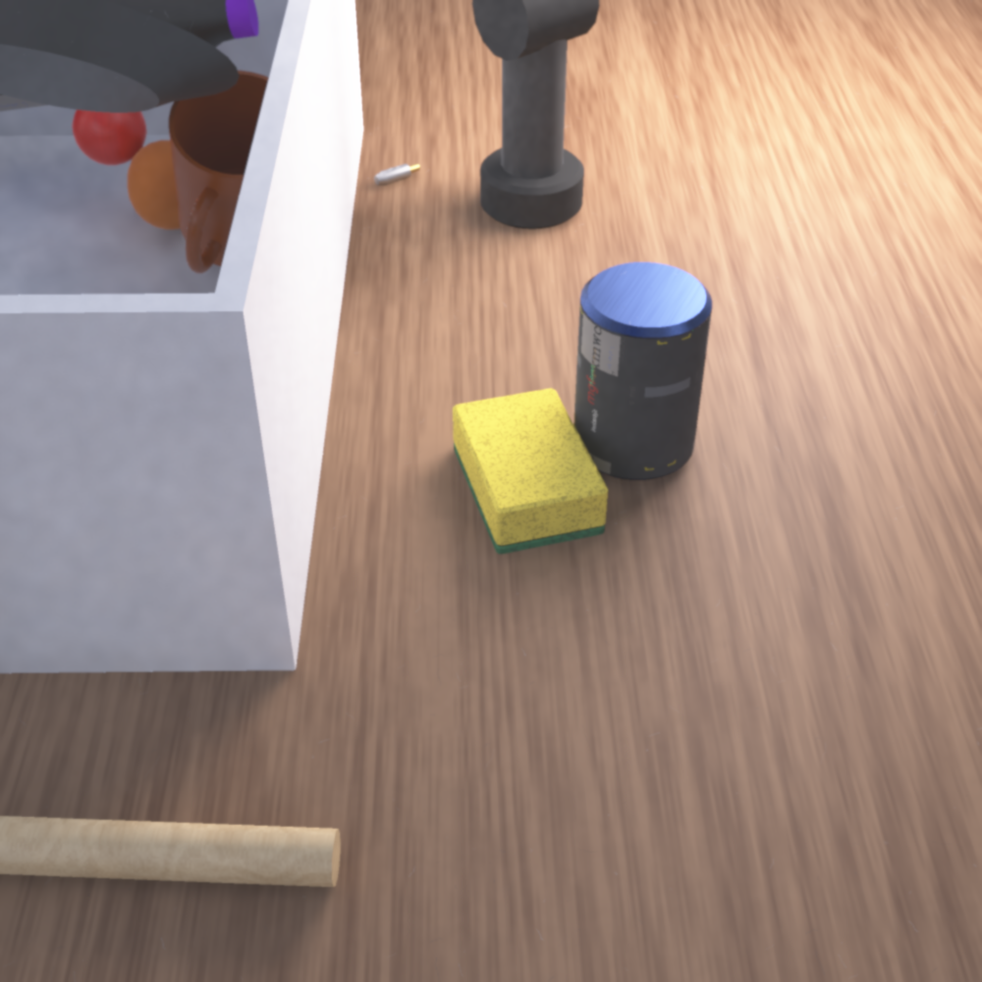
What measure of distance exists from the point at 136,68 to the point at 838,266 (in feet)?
1.671

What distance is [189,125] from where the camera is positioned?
2.998ft

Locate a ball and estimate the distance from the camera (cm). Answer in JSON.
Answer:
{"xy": [109, 136], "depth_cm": 97.0}

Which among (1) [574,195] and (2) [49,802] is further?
(1) [574,195]

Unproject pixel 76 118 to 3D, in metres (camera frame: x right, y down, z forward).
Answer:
(-0.299, -0.269, 0.975)

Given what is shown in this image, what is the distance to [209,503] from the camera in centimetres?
61.8

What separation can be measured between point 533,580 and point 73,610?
242 mm

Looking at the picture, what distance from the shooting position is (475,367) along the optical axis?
35.04 inches

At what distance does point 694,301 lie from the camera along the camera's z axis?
0.751 meters

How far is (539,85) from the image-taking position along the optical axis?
96.0 cm

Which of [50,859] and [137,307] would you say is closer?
[137,307]

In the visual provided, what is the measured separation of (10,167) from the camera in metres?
1.088

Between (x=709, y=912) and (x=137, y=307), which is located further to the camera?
(x=709, y=912)

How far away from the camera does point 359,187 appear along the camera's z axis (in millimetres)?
1070

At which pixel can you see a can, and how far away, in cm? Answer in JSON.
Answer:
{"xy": [640, 368], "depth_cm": 74.6}

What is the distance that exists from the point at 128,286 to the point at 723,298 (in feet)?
1.379

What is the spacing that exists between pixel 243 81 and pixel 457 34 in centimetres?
44.0

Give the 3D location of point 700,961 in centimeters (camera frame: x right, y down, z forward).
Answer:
(8.9, 19.9, 57.3)

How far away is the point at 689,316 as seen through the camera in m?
0.740
